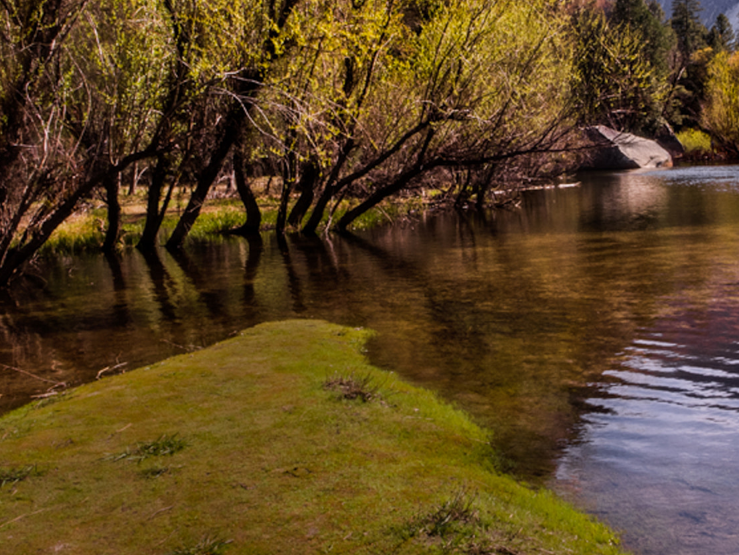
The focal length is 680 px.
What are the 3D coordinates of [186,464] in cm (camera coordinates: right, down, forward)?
(-133, 139, 563)

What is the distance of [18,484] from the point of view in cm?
550

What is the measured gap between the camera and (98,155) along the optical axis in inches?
610

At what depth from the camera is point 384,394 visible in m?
7.26

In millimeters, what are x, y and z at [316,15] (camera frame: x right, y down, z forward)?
(-1242, -6363, 16386)

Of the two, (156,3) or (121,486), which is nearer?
(121,486)

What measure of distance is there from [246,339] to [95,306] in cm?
546

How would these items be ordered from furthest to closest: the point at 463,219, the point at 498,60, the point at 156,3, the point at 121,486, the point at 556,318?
the point at 463,219 > the point at 498,60 > the point at 156,3 > the point at 556,318 > the point at 121,486

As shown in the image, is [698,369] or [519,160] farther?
[519,160]

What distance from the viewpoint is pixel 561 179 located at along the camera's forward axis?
4455cm

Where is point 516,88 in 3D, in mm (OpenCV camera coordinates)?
(4274, -5517, 18916)

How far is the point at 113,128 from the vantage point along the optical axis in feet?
52.4

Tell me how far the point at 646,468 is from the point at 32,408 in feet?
19.7

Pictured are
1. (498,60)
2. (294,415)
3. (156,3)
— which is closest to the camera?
(294,415)

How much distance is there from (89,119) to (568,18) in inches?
684

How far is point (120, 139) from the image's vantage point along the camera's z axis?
16567 mm

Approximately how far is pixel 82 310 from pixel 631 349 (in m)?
10.1

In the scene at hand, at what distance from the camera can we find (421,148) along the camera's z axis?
70.2ft

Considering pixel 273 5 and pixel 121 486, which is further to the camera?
pixel 273 5

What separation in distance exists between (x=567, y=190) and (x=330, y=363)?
35411 millimetres

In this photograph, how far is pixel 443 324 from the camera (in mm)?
10817

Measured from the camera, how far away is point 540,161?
3095 centimetres

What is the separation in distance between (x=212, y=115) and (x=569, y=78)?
14.8 metres
